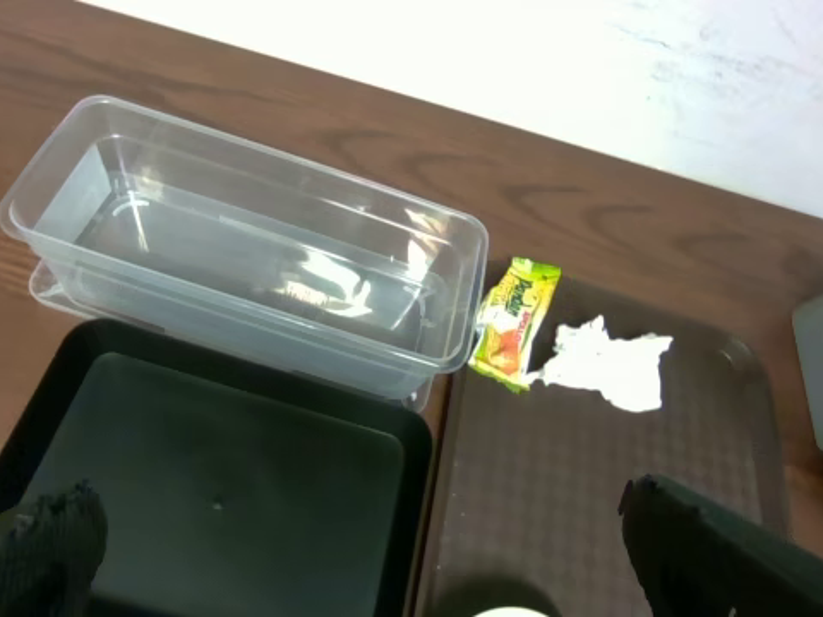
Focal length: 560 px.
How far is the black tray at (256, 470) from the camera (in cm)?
36.8
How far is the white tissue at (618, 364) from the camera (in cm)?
47.8
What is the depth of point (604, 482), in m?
0.45
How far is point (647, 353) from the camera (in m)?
0.48
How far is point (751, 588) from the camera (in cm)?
6.7
